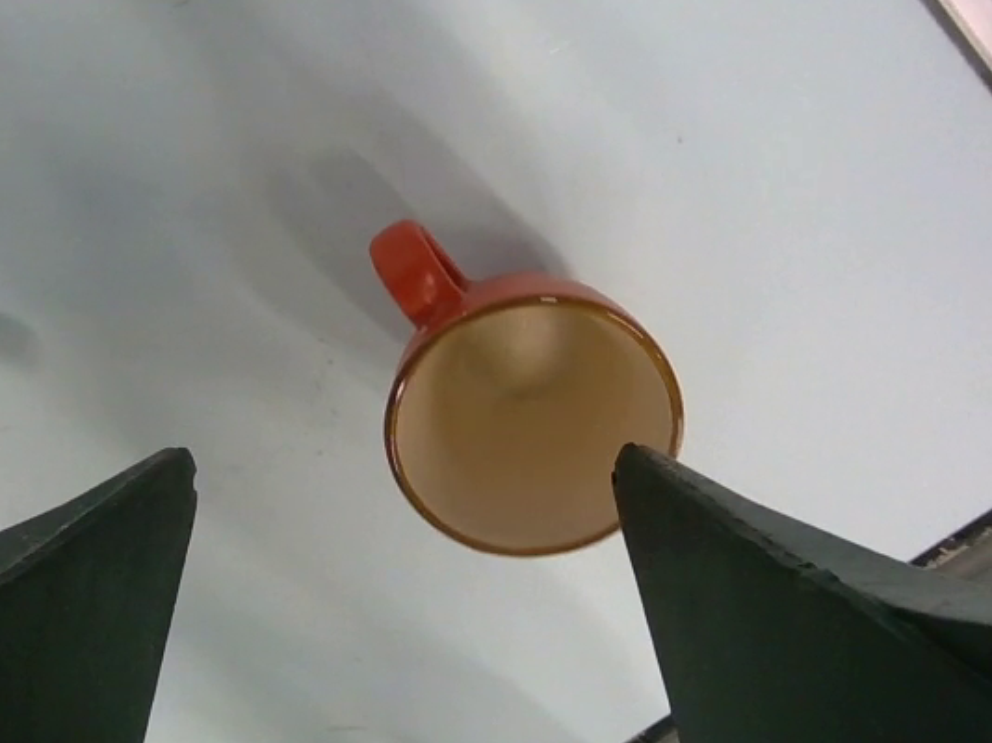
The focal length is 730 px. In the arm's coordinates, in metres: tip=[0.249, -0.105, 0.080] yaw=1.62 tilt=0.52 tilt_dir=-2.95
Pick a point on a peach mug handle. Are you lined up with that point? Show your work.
Peach mug handle: at (420, 273)
Spot straight below the gripper: (408, 438)
Offset right in the picture ≈ 0.002 m
Offset up in the picture ≈ 0.036 m
Picture right, in the arm's axes = (cos(yaw), sin(yaw)) = (cos(1.62), sin(1.62)) = (-0.049, 0.999)
Picture up, in the arm's axes = (-sin(yaw), cos(yaw)) = (-0.999, -0.049)
Move = offset right × picture right + offset up × picture up = 0.002 × (-0.049, 0.999) + 0.036 × (-0.999, -0.049) = (-0.036, 0.000) m
Goal = tip + move = (0.249, -0.105) + (-0.036, 0.000) = (0.213, -0.105) m
Length of the move = √((-0.036)² + 0.000²) = 0.036 m
Lined up (within 0.02 m)? 0.036 ≥ 0.02, so no
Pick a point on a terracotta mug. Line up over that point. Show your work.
Terracotta mug: at (532, 376)
Spot straight below the gripper: (408, 438)
Offset right in the picture ≈ 0.031 m
Offset up in the picture ≈ -0.003 m
Picture right, in the arm's axes = (cos(yaw), sin(yaw)) = (cos(1.62), sin(1.62)) = (-0.049, 0.999)
Picture up, in the arm's axes = (-sin(yaw), cos(yaw)) = (-0.999, -0.049)
Move = offset right × picture right + offset up × picture up = 0.031 × (-0.049, 0.999) + (-0.003) × (-0.999, -0.049) = (0.001, 0.031) m
Goal = tip + move = (0.249, -0.105) + (0.001, 0.031) = (0.250, -0.074) m
Length of the move = √(0.001² + 0.031²) = 0.031 m
Lined up before moving (within 0.02 m)? 0.031 ≥ 0.02, so no
